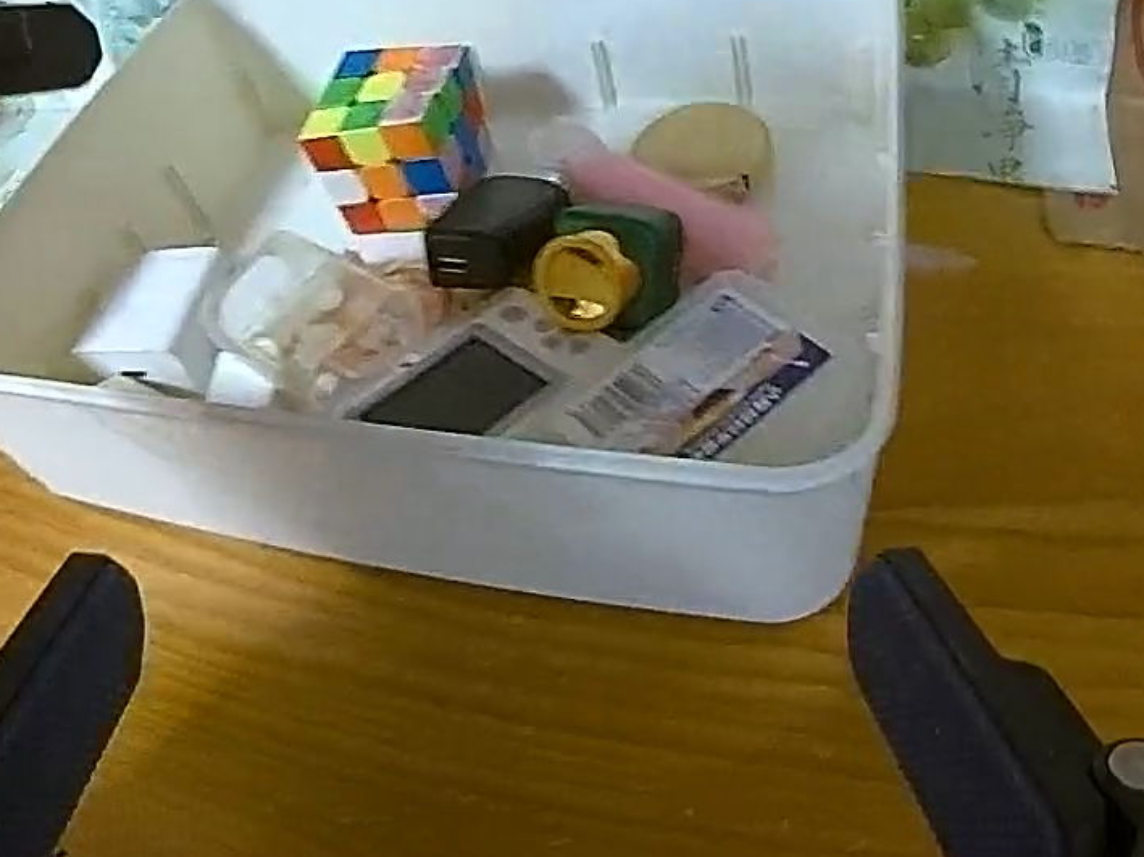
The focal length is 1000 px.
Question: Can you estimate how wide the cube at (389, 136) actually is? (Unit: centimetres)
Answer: Approx. 7.4 centimetres.

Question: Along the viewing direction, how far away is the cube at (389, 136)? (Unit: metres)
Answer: Approx. 0.367 metres.

